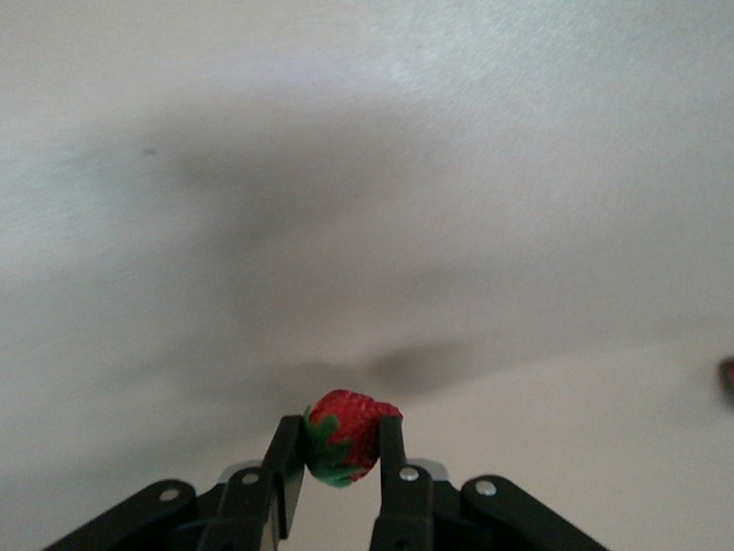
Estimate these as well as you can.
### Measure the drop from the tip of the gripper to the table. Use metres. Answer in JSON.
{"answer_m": 0.037}

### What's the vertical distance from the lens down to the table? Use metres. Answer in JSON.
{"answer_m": 0.169}

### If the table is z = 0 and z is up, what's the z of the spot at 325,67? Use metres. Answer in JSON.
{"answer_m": 0.000}

